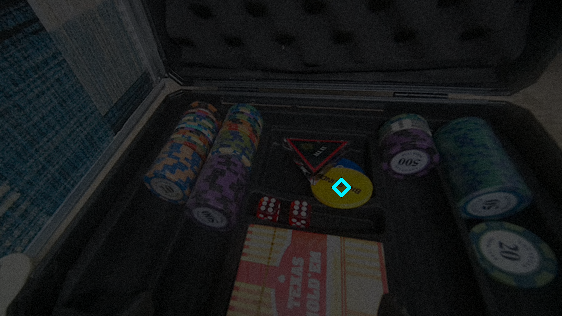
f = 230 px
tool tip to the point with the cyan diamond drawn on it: 11.1 centimetres
